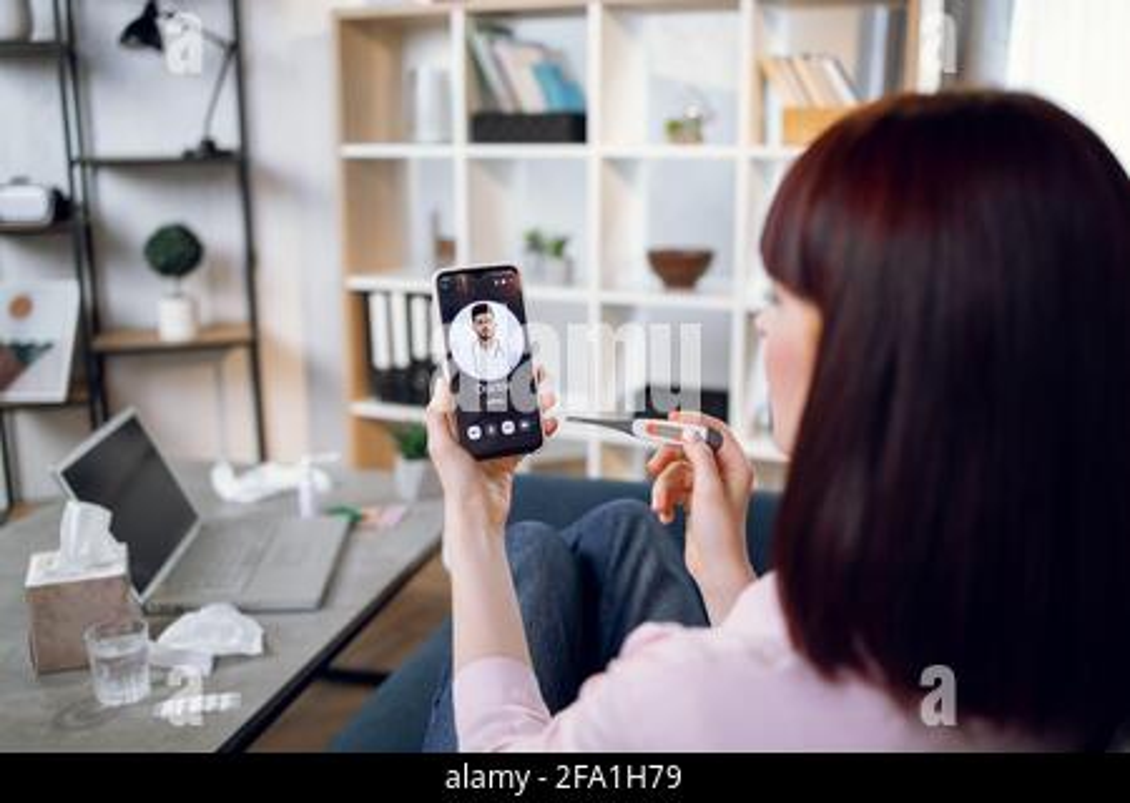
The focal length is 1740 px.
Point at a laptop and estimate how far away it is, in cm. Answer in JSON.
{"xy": [197, 540], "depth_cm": 240.5}
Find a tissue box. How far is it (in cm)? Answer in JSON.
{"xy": [71, 611], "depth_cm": 195.5}
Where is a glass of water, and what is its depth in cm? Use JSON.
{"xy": [119, 661], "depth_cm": 190.7}
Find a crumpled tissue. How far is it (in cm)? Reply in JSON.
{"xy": [262, 480], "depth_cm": 267.3}
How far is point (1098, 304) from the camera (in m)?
1.344
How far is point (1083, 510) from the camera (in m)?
1.365
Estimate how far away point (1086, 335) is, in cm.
134.2
